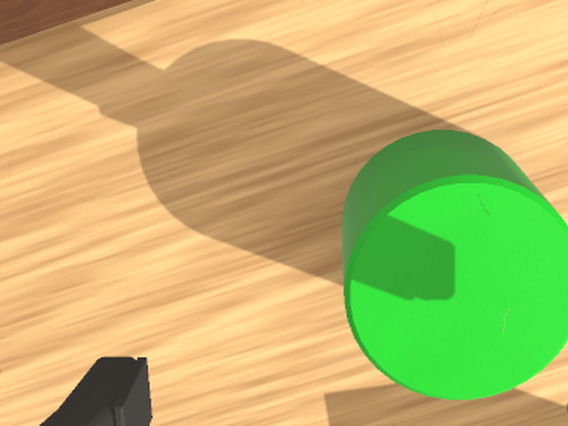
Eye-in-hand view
The cylinder at (457, 267) lies at roughly 7.8 inches from the camera.
Straight-line distance, the surface at (122, 74) to the cylinder at (457, 267): 4.2 inches.
The real-world distance between the surface at (57, 64) and the surface at (228, 150) is approximately 2.0 inches.
By my estimate, the surface at (217, 403) is 10.7 inches from the camera.
